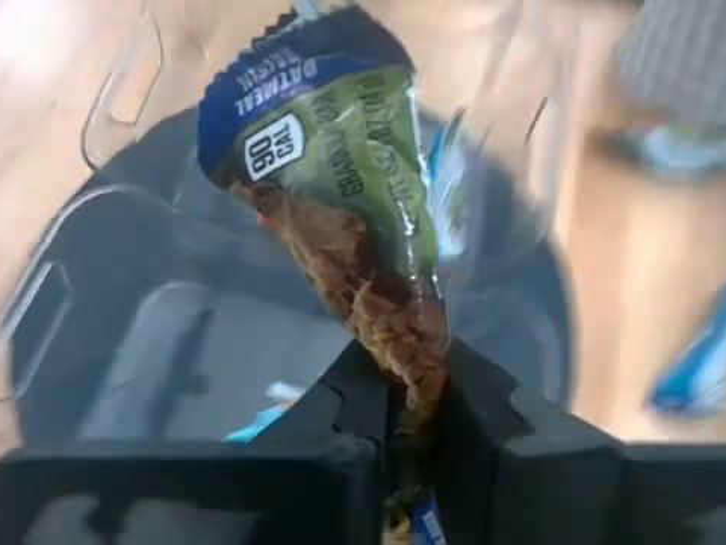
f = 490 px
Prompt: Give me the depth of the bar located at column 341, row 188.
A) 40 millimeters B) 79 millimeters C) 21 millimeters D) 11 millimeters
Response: B

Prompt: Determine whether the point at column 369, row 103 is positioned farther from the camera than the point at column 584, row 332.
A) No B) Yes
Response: A

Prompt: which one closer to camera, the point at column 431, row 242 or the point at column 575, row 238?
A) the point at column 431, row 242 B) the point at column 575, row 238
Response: A

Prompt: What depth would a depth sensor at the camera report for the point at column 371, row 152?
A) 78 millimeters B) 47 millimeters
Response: A

